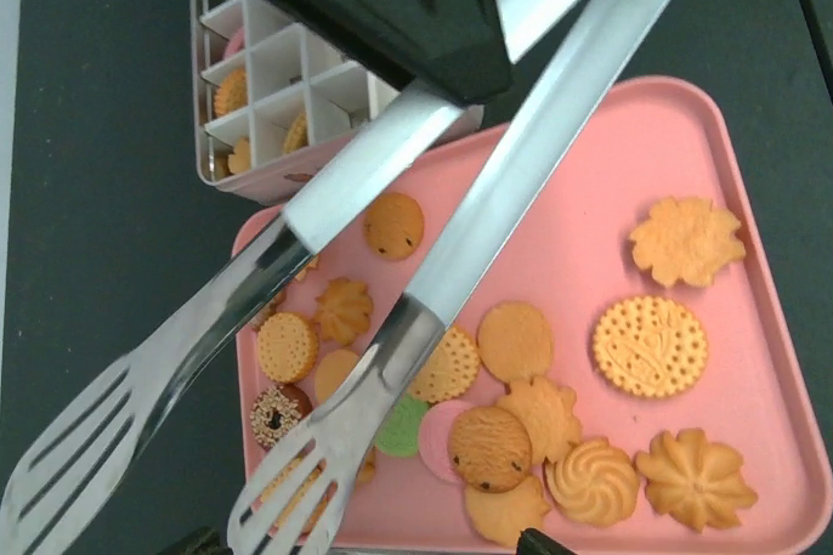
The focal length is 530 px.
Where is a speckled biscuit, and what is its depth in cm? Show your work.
Location: (488, 442)
Edge pixels: (489, 407), (489, 491)
Apparent size = 491 - 407 = 84 px
True size: about 3.9 cm
Distance from the camera = focal length * true size / apparent size = 530 * 3.9 / 84 = 24.6 cm
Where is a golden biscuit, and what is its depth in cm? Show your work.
Location: (650, 345)
Edge pixels: (650, 296), (650, 396)
Apparent size = 396 - 296 = 100 px
True size: about 4.5 cm
Distance from the camera = focal length * true size / apparent size = 530 * 4.5 / 100 = 23.9 cm
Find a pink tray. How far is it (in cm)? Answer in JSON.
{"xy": [653, 151], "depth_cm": 26.0}
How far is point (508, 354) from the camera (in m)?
0.277
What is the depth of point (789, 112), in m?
0.235
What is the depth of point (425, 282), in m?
0.150
